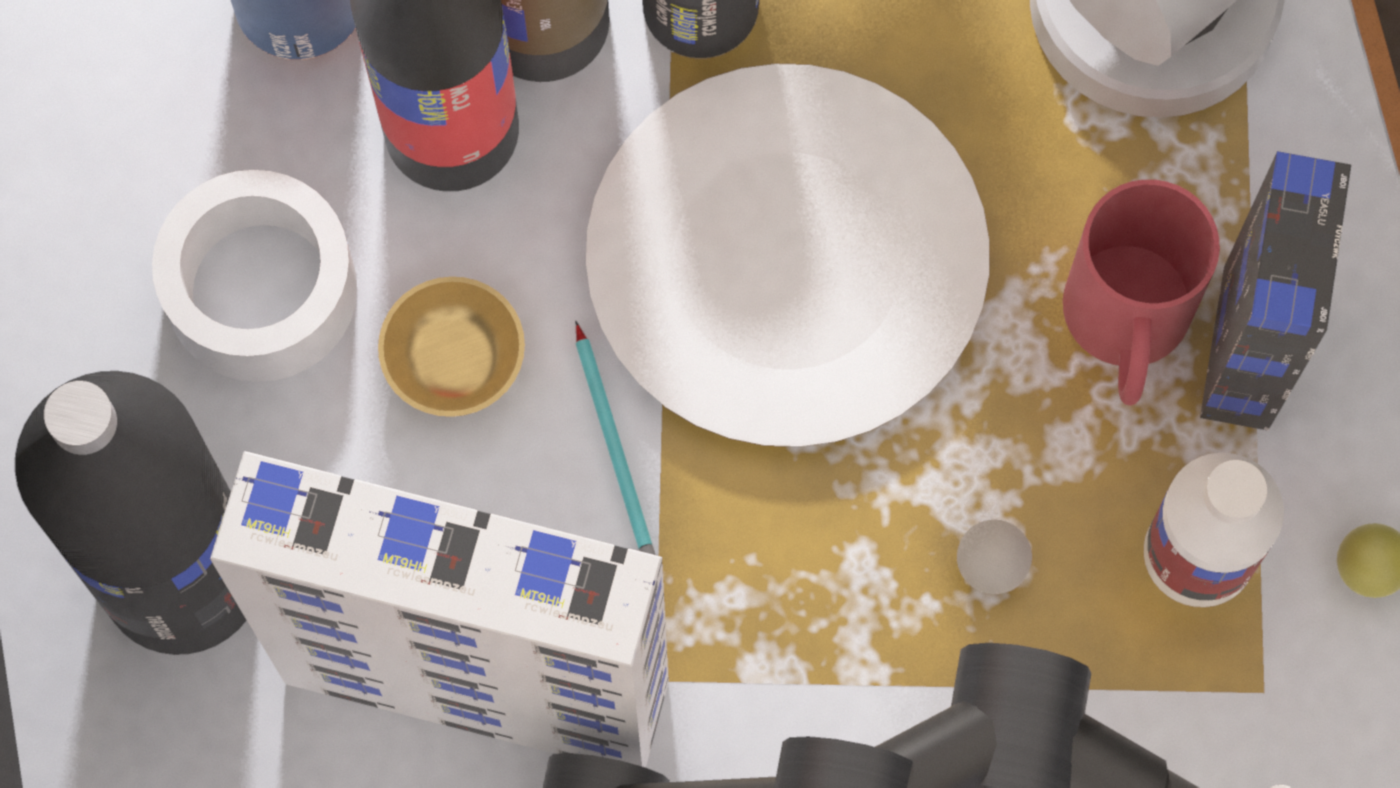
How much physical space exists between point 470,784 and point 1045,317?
0.41 meters

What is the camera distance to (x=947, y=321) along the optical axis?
1825 mm

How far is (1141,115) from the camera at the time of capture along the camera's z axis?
6.131ft

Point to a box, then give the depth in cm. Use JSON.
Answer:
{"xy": [447, 611], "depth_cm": 150.6}

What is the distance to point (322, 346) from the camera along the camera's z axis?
181.9cm

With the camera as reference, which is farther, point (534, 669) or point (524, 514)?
point (524, 514)

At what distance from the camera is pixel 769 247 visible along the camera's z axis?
184.8 cm

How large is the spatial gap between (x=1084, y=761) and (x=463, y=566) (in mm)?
299

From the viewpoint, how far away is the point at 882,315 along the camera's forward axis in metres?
1.84

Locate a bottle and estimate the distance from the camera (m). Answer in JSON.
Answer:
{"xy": [131, 507], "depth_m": 1.549}

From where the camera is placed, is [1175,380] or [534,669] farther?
[1175,380]

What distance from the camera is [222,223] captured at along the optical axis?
6.025 feet

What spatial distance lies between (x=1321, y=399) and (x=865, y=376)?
250 mm

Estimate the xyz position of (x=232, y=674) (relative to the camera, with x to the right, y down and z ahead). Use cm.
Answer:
(-24.9, 15.0, 178.4)

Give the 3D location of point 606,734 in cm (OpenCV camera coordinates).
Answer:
(-4.7, 17.1, 167.7)

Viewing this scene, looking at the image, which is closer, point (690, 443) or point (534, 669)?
point (534, 669)

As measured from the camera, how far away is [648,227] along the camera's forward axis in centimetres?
184.6

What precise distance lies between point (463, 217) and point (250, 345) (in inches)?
5.86

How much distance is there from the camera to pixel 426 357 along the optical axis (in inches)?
72.07
